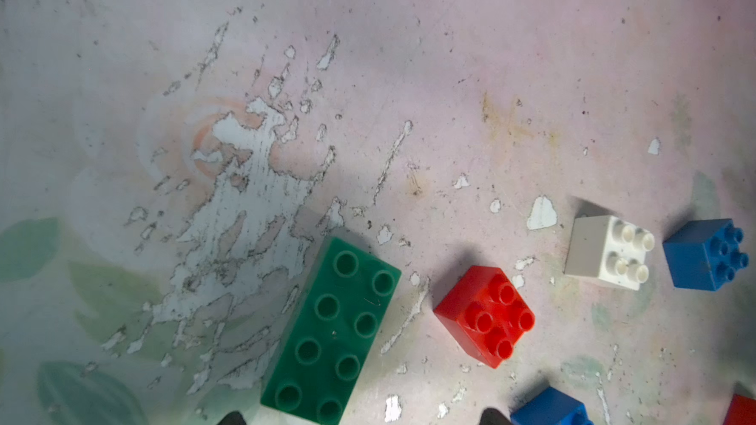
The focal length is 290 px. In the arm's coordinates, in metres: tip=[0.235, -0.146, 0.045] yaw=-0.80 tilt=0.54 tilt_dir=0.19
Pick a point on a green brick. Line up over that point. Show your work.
Green brick: pixel (332, 331)
Going straight down, the gripper lands at: (350, 391)
Gap right in the picture ~ -0.007 m
Gap up in the picture ~ 0.022 m
Picture right, in the arm's axes = (cos(yaw), sin(yaw)) = (cos(-0.80), sin(-0.80)) = (0.697, -0.717)
Picture up, in the arm's axes = (-sin(yaw), cos(yaw)) = (0.717, 0.697)
Move = gap right * picture right + gap up * picture up = -0.007 * (0.697, -0.717) + 0.022 * (0.717, 0.697) = (0.011, 0.020) m
New position = tip + move = (0.235, -0.146) + (0.011, 0.020) = (0.246, -0.126) m
Length of the move = sqrt(0.011**2 + 0.020**2) = 0.023 m
Lined up before moving (within 0.02 m)? 0.023 >= 0.02, so no
